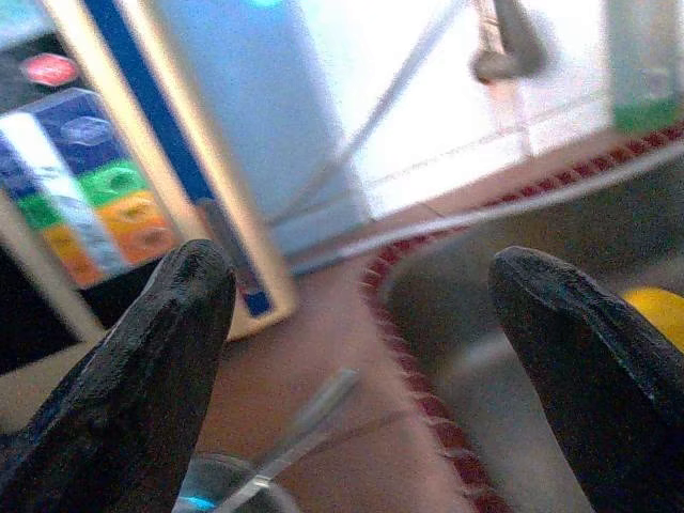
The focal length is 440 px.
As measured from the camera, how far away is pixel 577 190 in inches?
15.20

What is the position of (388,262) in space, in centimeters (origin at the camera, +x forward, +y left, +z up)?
(37.9, -3.7, -0.7)

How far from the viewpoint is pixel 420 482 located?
0.603 feet

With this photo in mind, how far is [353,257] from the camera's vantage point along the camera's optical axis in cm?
39.6

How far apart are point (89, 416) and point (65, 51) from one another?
0.230 metres

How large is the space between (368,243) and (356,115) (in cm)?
12.5

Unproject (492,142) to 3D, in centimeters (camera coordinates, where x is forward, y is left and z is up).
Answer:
(45.4, -15.2, 11.6)

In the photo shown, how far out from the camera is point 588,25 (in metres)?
0.435

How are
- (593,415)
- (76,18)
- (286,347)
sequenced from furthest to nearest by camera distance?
(286,347), (76,18), (593,415)

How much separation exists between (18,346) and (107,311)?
0.055m

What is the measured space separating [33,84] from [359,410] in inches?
9.31

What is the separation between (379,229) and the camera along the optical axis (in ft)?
1.427

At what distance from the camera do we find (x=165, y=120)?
0.238m

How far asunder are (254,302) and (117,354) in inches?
9.01

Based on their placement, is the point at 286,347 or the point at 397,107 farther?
the point at 397,107

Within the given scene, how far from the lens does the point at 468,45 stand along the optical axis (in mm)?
416

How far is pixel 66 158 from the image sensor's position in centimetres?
23.2

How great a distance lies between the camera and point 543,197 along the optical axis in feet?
1.281

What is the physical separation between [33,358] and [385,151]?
0.332 meters

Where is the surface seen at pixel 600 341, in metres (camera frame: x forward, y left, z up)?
(0.068, -0.040, -0.014)

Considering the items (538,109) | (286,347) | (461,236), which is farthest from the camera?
(538,109)

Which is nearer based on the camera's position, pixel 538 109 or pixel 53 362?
pixel 53 362

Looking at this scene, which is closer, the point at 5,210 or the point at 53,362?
the point at 5,210
